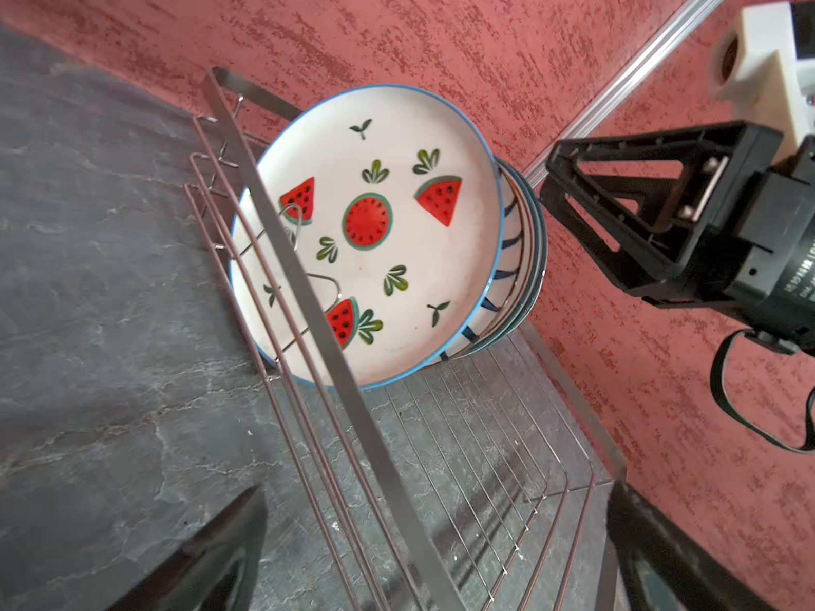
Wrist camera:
To avoid the plate located at column 380, row 172, the gripper should sidestep right.
As seen in the photo, from the rack located at column 469, row 529 the gripper is off to the left.
Sliding the plate located at column 380, row 172 over to the rack located at column 469, row 529 would move it in the image in this vertical direction: down.
